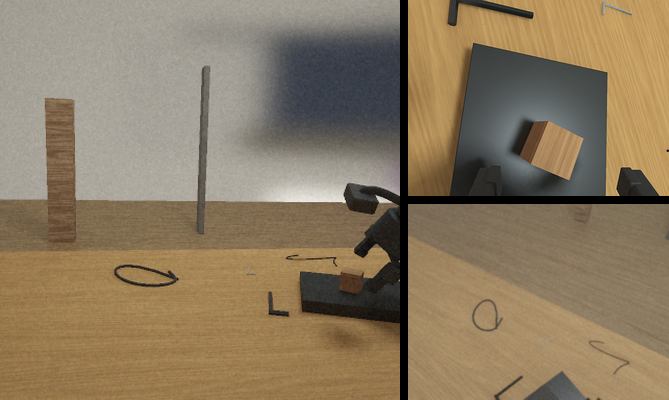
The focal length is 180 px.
Input: Are the gripper and the cube at (551, 148) aligned to within 40 millimetres? Yes or no?
Output: Yes.
Input: How do I reposition the tool tip sideways and up or down so it's aimed at the hex key at (484, 5)? Answer in a sentence.
Output: The horizontal and vertical correction to target the hex key at (484, 5) is 73 millimetres to the left and 127 millimetres up.
